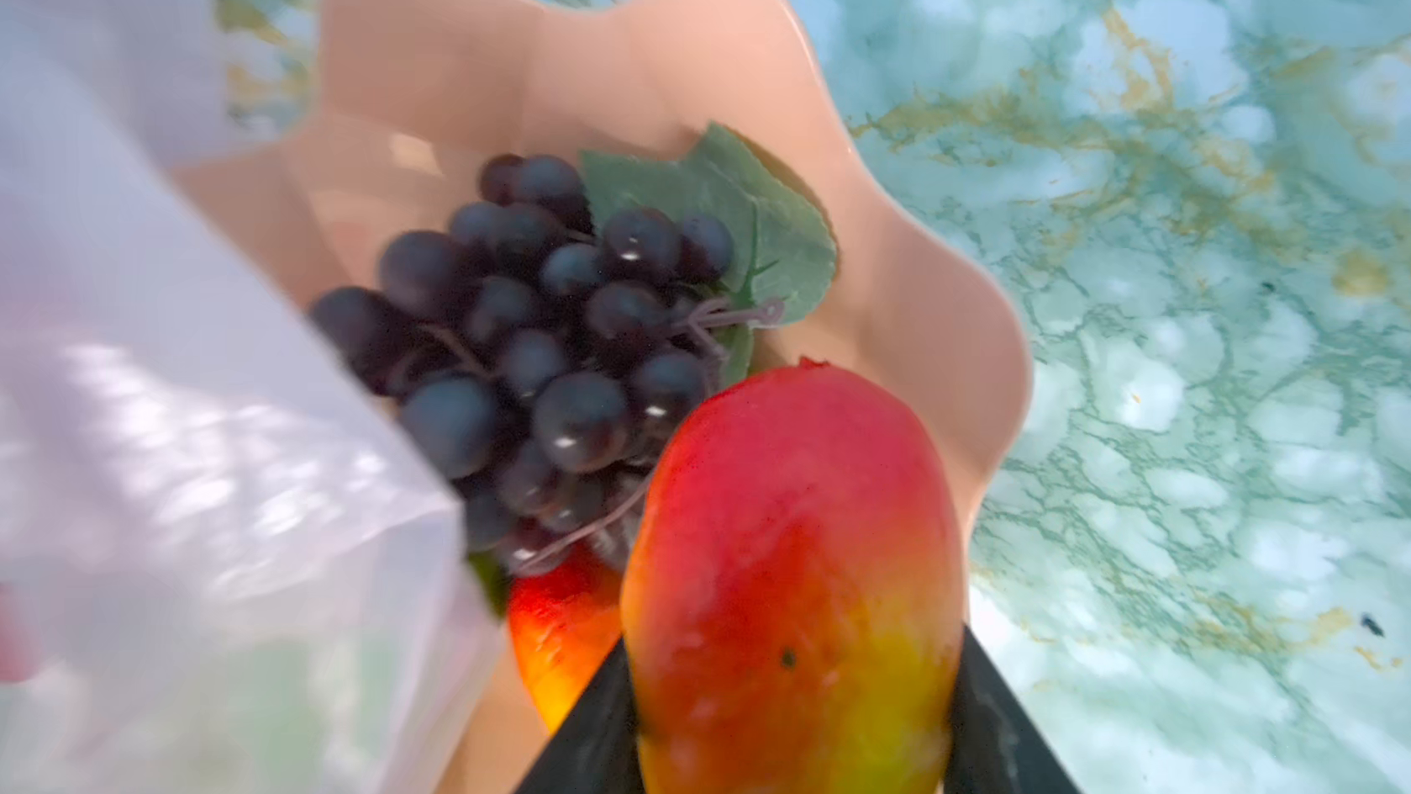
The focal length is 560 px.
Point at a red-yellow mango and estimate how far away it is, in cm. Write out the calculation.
Position in the image: (795, 543)
Endpoints: (620, 608), (965, 608)
Size in pixels = 965 - 620 = 345 px
Real size ≈ 4.6 cm
Distance from the camera = focal length × real size / size in pixels = 560 × 4.6 / 345 = 7.5 cm
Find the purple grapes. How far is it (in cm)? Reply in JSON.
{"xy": [533, 352], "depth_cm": 11.6}
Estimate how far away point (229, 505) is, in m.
0.065
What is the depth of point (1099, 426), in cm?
18.3
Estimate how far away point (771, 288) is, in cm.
14.5
